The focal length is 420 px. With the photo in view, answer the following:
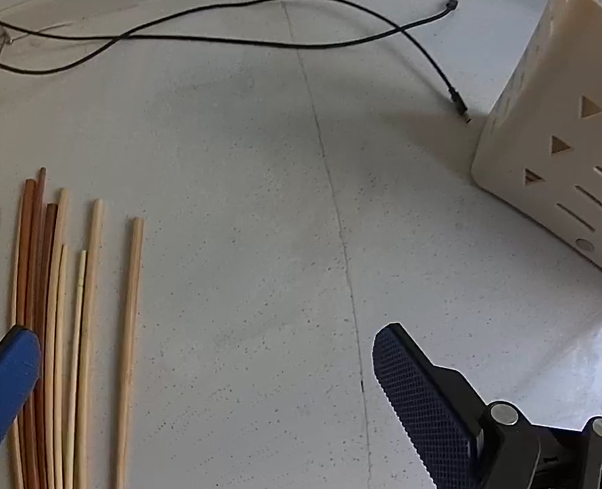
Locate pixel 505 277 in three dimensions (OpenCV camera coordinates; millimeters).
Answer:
(142, 24, 260)

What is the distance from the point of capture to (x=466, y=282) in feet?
0.846

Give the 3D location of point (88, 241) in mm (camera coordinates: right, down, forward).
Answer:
(-144, -1, 256)

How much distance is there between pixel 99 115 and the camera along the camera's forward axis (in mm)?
294

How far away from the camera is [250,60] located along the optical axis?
0.315 m

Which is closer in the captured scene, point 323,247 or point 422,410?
point 422,410

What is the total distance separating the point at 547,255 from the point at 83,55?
16.82 inches

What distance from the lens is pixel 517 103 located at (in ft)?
0.684

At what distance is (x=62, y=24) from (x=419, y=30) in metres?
0.358

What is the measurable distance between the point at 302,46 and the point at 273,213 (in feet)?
0.510

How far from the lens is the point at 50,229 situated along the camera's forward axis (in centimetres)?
25.3

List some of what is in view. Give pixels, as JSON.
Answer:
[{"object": "cream utensil holder", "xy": [600, 166]}]

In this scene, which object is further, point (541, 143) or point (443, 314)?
point (443, 314)

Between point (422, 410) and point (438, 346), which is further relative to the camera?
point (438, 346)

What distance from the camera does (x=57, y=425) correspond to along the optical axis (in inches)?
8.23

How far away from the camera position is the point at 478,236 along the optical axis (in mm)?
270

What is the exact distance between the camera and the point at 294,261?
0.258 metres

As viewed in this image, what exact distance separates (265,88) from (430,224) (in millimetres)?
160
